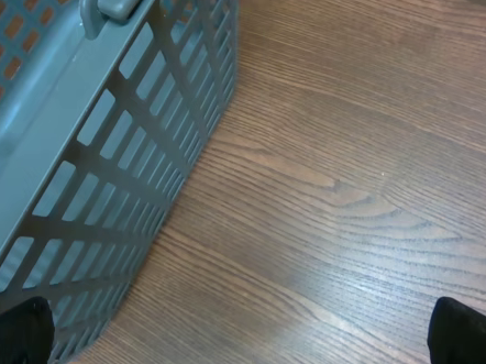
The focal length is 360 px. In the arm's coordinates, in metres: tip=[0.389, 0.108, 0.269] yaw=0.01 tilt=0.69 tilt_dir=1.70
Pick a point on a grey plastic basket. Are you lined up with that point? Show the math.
Grey plastic basket: at (50, 123)
Spot straight below the gripper: (259, 286)
Offset right in the picture ~ -0.067 m
Offset up in the picture ~ 0.064 m
Picture right, in the arm's axes = (cos(yaw), sin(yaw)) = (cos(0.01), sin(0.01)) = (1.000, 0.010)
Picture up, in the arm's axes = (-sin(yaw), cos(yaw)) = (-0.010, 1.000)
Move = offset right * picture right + offset up * picture up = -0.067 * (1.000, 0.010) + 0.064 * (-0.010, 1.000) = (-0.068, 0.063) m
Goal = tip + move = (0.389, 0.108) + (-0.068, 0.063) = (0.321, 0.171) m
Distance to move = sqrt((-0.068)**2 + 0.063**2) = 0.093 m
Lined up (within 0.02 m)? 0.093 >= 0.02, so no
